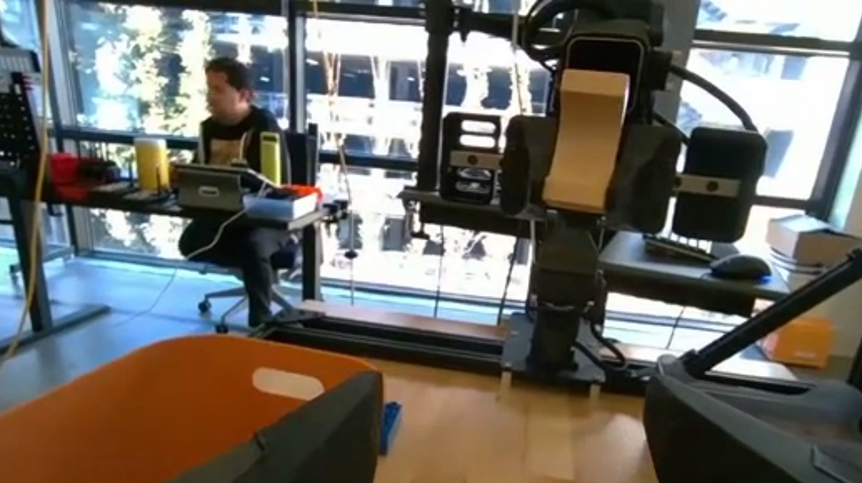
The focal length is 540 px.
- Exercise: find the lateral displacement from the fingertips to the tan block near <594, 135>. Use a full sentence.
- The horizontal offset in the image from the tool tip to the tan block near <594, 135> is 0.059 meters to the right.
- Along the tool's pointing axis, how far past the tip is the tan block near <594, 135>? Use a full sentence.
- Projected onto the approach axis, the distance from the fingertips to the tan block near <594, 135> comes to 0.203 meters.
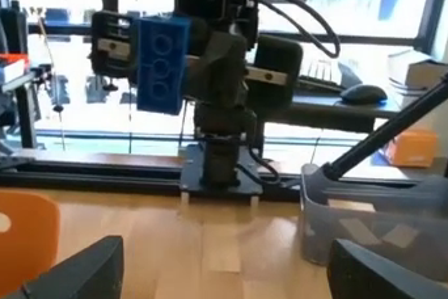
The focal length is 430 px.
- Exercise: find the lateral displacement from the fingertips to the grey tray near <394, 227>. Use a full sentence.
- The horizontal offset in the image from the tool tip to the grey tray near <394, 227> is 0.217 meters to the right.
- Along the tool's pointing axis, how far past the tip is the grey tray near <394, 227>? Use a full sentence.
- Projected onto the approach axis, the distance from the fingertips to the grey tray near <394, 227> comes to 0.327 meters.
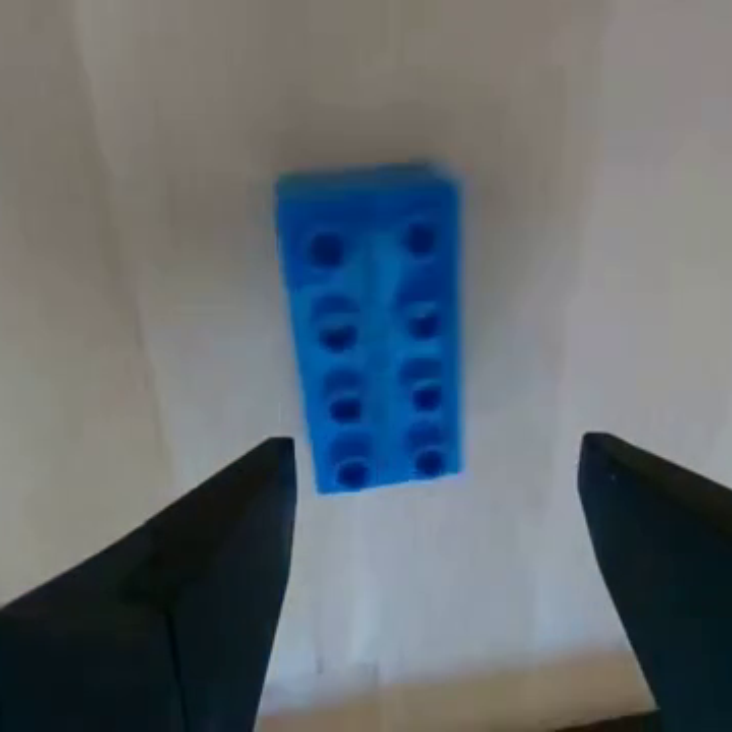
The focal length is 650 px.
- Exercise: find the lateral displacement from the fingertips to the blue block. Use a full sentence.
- The horizontal offset in the image from the tool tip to the blue block is 0.012 meters to the left.
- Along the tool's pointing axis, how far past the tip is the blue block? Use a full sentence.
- Projected onto the approach axis, the distance from the fingertips to the blue block comes to 0.031 meters.
